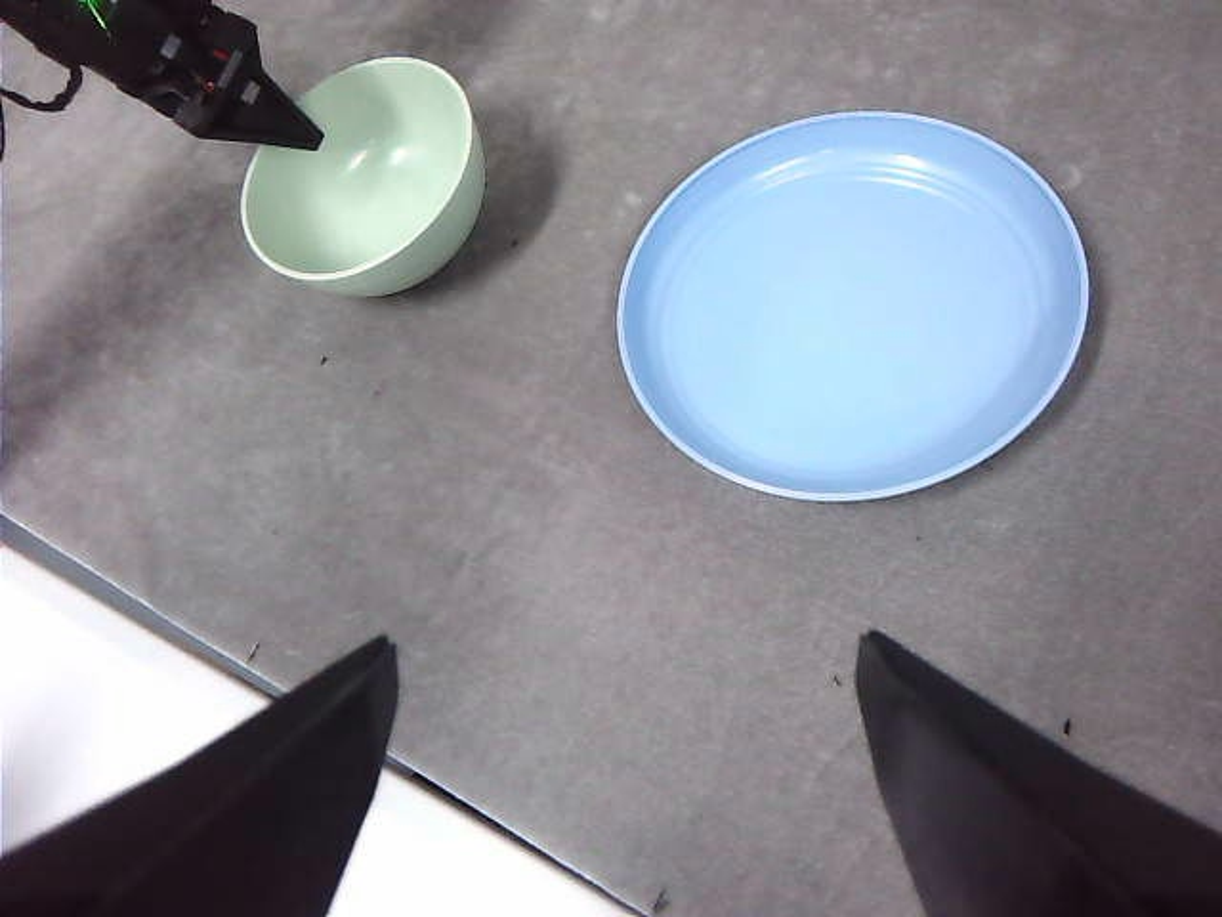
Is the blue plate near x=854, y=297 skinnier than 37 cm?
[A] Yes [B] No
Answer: A
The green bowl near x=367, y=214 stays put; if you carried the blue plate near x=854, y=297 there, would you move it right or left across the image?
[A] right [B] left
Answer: B
